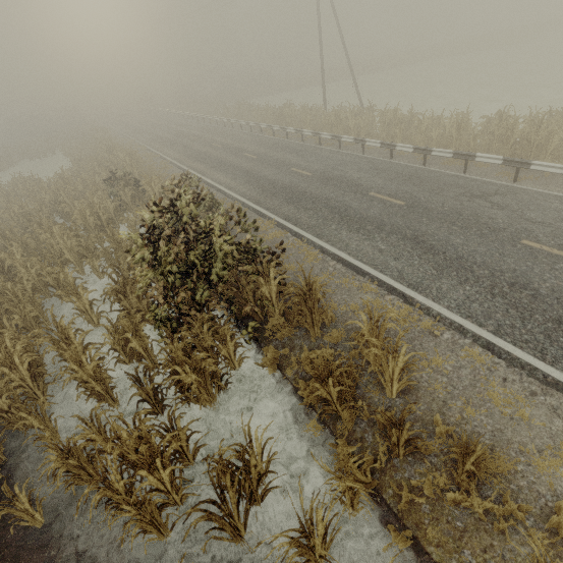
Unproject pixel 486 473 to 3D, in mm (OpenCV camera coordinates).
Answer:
(2952, 2778, 4620)

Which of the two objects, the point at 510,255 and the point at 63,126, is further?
the point at 63,126

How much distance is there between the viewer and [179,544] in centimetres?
520

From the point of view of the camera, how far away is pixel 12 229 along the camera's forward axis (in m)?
14.6

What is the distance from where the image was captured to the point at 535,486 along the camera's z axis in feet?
15.3

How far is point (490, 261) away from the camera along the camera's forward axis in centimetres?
847

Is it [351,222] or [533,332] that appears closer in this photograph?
[533,332]

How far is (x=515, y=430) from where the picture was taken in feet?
17.4

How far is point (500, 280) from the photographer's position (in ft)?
25.8

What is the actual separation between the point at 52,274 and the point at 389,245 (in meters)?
10.9

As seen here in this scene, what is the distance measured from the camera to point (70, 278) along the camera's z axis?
35.9 feet

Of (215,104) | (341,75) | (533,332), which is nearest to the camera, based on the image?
(533,332)

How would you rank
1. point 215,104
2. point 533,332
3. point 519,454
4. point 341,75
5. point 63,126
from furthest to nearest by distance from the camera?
point 63,126 → point 341,75 → point 215,104 → point 533,332 → point 519,454

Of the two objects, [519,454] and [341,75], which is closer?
[519,454]

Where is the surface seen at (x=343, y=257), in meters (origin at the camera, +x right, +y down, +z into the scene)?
(1.93, -0.75, 10.09)

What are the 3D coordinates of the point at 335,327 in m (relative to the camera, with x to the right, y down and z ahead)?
(1.33, 1.13, 7.95)

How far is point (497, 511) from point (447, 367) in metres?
2.61

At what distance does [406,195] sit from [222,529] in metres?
11.8
